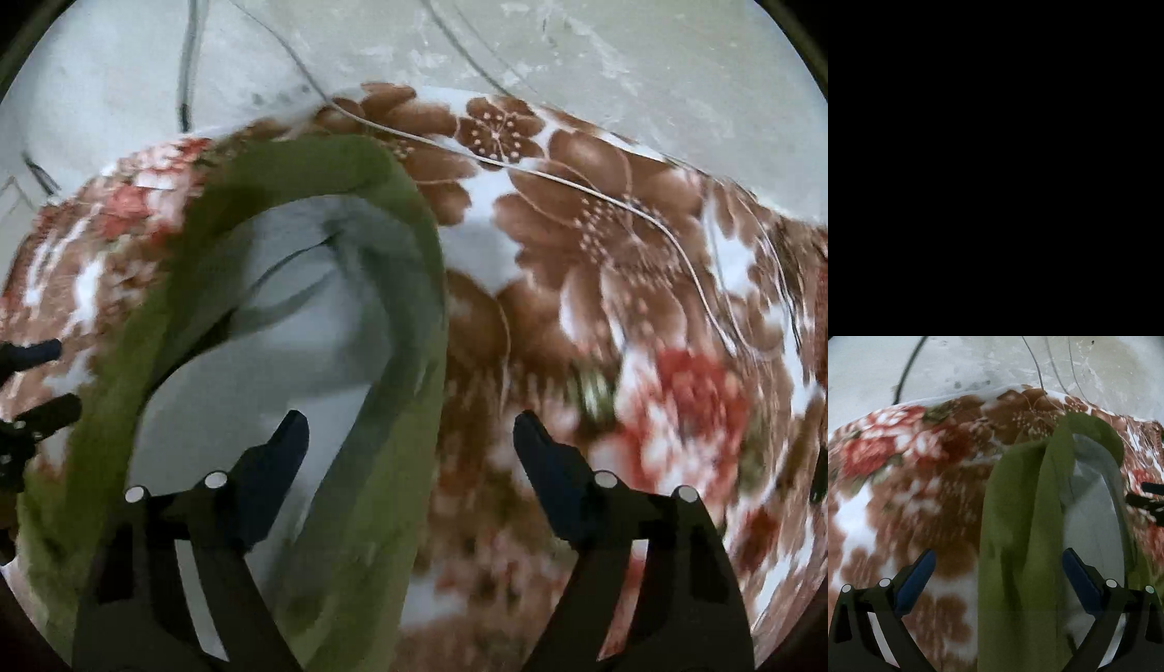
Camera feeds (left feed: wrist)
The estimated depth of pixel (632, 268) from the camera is 0.201m.
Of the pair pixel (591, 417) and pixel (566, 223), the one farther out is pixel (566, 223).
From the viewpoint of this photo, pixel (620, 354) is 0.191m away.
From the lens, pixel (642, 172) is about 0.199m away.
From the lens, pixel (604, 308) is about 0.197m away.
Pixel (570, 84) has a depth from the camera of 0.206m.
